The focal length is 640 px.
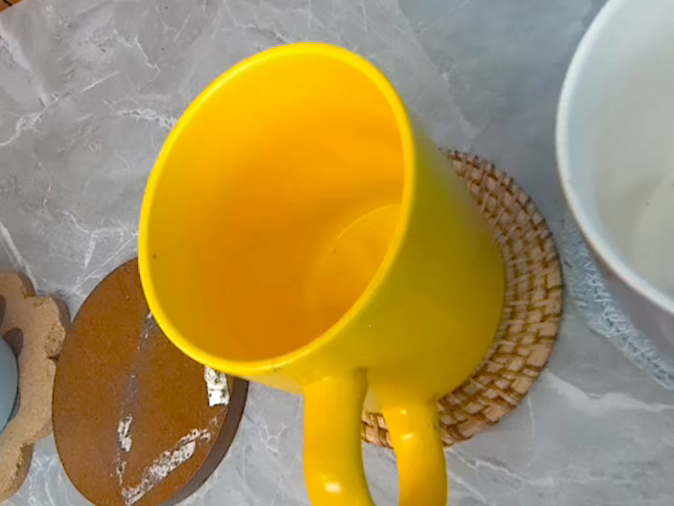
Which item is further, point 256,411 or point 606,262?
point 256,411

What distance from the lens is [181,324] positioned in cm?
16.6

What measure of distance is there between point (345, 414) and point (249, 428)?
123 mm

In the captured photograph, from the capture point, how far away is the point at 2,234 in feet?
1.260

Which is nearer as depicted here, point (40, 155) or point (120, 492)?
point (120, 492)

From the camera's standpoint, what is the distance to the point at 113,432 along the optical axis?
283 mm

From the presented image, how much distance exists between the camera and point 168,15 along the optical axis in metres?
0.371

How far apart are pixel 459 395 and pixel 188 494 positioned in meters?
0.122

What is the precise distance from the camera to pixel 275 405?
26.2 cm

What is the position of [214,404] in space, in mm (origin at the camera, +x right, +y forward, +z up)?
(-51, 262, -59)

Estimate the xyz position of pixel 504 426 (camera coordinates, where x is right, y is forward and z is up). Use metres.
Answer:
(0.055, 0.220, -0.055)

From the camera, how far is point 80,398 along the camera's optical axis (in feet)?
0.977

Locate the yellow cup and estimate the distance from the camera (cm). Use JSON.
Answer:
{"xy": [300, 228], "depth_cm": 23.2}

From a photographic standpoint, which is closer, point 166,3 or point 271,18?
point 271,18

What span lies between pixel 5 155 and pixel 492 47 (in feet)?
1.024

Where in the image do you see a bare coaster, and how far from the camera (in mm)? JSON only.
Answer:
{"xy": [140, 396], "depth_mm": 281}

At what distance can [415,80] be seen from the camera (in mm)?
278

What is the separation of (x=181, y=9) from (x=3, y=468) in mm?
251

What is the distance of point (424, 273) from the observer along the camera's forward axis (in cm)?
15.3
